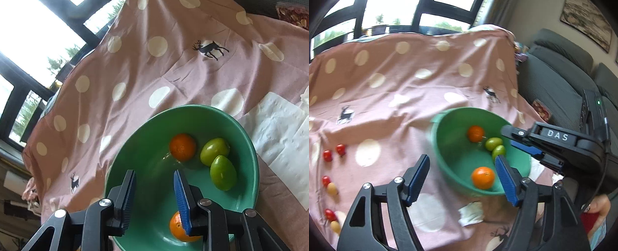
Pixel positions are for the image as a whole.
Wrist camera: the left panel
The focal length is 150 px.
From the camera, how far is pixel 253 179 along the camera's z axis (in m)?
0.10

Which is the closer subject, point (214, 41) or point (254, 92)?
point (254, 92)

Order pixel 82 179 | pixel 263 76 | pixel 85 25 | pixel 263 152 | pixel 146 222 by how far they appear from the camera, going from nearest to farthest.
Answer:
pixel 263 152, pixel 146 222, pixel 263 76, pixel 82 179, pixel 85 25

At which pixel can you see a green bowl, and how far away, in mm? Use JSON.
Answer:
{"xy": [231, 132], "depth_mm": 156}

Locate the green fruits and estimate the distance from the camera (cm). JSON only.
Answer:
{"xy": [222, 172], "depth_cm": 15.8}

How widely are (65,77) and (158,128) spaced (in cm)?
126.2

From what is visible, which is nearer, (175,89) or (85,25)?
(175,89)

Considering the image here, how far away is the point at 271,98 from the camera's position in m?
0.20

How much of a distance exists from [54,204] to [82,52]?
1110 millimetres

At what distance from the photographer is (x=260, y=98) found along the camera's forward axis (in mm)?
213

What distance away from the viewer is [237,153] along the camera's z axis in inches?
6.64

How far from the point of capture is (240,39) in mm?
312

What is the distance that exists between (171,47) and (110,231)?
463 millimetres

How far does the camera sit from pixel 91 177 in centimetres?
33.6

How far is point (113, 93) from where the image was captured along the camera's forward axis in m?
0.51

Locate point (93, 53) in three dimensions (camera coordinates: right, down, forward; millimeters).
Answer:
(-246, -293, 535)

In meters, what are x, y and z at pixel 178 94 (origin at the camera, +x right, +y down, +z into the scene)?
(0.054, -0.071, 0.340)

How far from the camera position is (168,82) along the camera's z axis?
39.0 centimetres

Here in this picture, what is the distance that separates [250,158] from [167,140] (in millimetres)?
145
